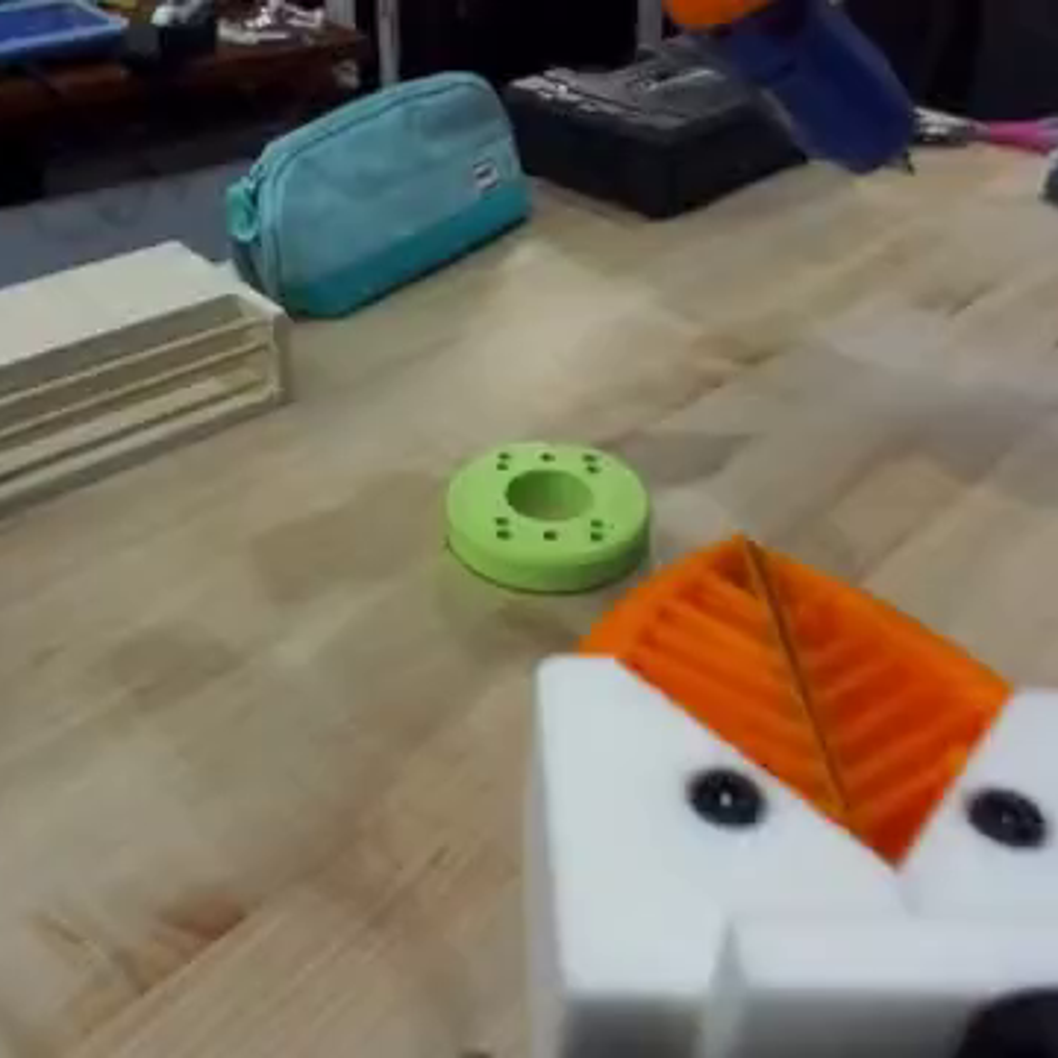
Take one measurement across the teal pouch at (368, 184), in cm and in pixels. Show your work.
Actual size ≈ 10.5 cm
Edges: (332, 112), (415, 277)
Size in pixels = √((415 - 332)² + (277 - 112)²) = 185 px
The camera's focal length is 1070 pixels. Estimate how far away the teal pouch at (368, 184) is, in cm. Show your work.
Distance from the camera = focal length × actual size / size in pixels = 1070 × 10.5 / 185 = 60.7 cm
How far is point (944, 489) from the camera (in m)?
0.50
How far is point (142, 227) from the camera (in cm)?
147.0
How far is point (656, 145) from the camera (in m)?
0.73
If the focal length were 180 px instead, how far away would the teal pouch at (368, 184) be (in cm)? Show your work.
Distance from the camera = focal length × actual size / size in pixels = 180 × 10.5 / 185 = 10.2 cm
